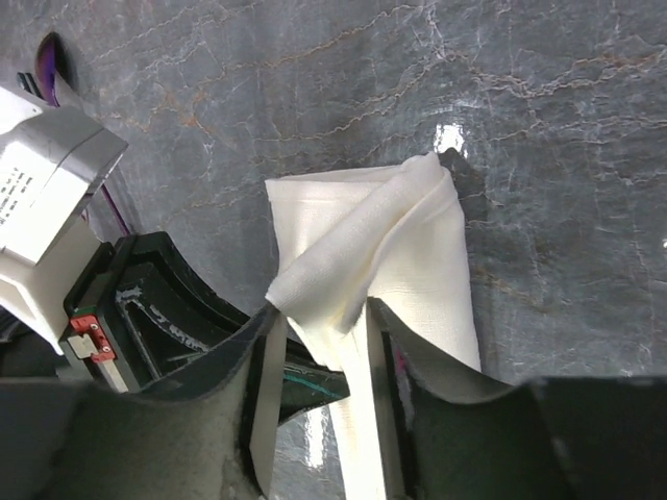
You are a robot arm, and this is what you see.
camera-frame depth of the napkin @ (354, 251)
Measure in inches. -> 5.6 in.
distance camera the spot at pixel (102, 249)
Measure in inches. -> 6.7 in.
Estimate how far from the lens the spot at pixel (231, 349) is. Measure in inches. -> 3.8 in.
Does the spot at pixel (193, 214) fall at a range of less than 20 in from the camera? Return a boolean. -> True
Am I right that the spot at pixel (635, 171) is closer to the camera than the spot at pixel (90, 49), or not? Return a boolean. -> True
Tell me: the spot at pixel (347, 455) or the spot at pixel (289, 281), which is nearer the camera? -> The spot at pixel (289, 281).
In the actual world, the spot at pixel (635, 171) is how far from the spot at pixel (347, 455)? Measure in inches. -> 7.4 in.
